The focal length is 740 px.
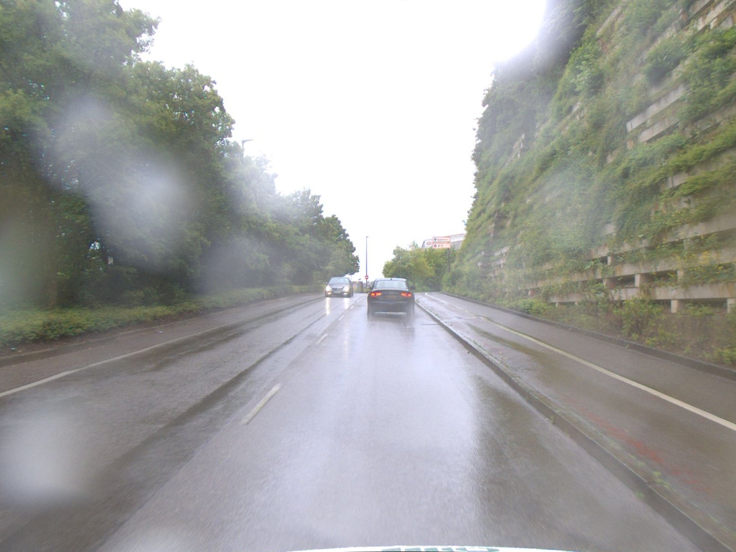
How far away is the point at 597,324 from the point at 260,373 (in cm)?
859

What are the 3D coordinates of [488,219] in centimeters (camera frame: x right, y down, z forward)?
(780, -351, 4777)

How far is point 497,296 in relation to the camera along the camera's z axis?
32904 millimetres

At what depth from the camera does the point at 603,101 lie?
23593 millimetres

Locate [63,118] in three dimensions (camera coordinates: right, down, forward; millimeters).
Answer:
(-7436, -3676, 18509)

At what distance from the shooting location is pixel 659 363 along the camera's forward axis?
11296 mm

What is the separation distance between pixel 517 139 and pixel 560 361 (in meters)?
38.0

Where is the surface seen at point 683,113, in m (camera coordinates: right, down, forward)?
(6.88, -3.37, 15.89)

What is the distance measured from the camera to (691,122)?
17.0 metres

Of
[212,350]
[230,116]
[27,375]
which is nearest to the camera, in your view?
[27,375]

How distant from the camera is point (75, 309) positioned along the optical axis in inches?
686

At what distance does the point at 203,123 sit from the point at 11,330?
47.7 ft

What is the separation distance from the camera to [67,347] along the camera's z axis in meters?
13.7

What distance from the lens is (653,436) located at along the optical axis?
638 cm

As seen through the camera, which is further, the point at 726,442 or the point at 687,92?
the point at 687,92

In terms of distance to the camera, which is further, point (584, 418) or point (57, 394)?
point (57, 394)

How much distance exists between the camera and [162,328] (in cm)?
1935

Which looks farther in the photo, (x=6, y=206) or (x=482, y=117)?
(x=482, y=117)

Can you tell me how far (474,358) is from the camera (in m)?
14.0

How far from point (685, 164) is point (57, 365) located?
1241cm

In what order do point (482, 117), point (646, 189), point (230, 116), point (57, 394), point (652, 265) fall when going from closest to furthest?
point (57, 394) < point (652, 265) < point (646, 189) < point (230, 116) < point (482, 117)

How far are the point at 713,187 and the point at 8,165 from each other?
52.8ft

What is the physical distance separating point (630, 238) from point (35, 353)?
1300 centimetres
